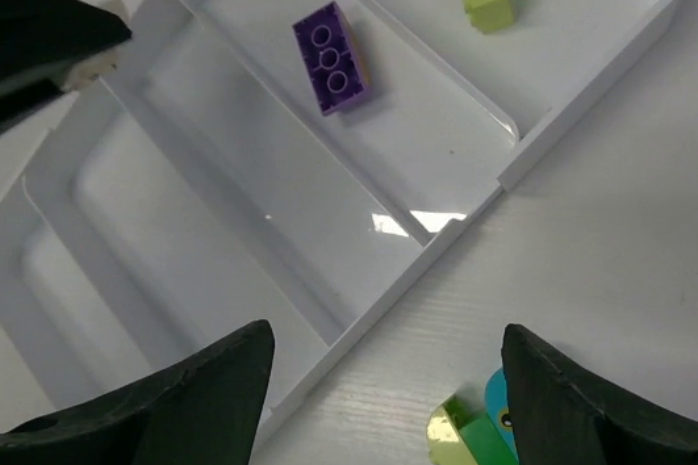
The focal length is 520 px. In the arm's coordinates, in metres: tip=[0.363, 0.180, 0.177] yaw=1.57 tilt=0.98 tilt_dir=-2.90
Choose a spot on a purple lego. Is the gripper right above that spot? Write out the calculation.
Purple lego: at (338, 78)
Going straight down, the gripper lands at: (493, 319)
Error right in the image ≈ -0.087 m
Error up in the image ≈ 0.147 m
Image right, in the arm's axes = (cos(yaw), sin(yaw)) = (cos(1.57), sin(1.57)) = (0.001, 1.000)
Image up, in the arm's axes = (-sin(yaw), cos(yaw)) = (-1.000, 0.001)
Move = error right × image right + error up × image up = -0.087 × (0.001, 1.000) + 0.147 × (-1.000, 0.001) = (-0.147, -0.087) m
Goal = tip + move = (0.363, 0.180) + (-0.147, -0.087) = (0.216, 0.093) m
Distance to move = √((-0.147)² + (-0.087)²) = 0.171 m
Lined up (within 0.02 m)? 0.171 ≥ 0.02, so no
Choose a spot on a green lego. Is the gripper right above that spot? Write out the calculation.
Green lego: at (488, 5)
Going straight down, the gripper lands at: (493, 319)
Error right in the image ≈ 0.007 m
Error up in the image ≈ 0.170 m
Image right, in the arm's axes = (cos(yaw), sin(yaw)) = (cos(1.57), sin(1.57)) = (0.001, 1.000)
Image up, in the arm's axes = (-sin(yaw), cos(yaw)) = (-1.000, 0.001)
Move = error right × image right + error up × image up = 0.007 × (0.001, 1.000) + 0.170 × (-1.000, 0.001) = (-0.170, 0.007) m
Goal = tip + move = (0.363, 0.180) + (-0.170, 0.007) = (0.193, 0.187) m
Distance to move = √((-0.170)² + 0.007²) = 0.170 m
Lined up (within 0.02 m)? 0.170 ≥ 0.02, so no
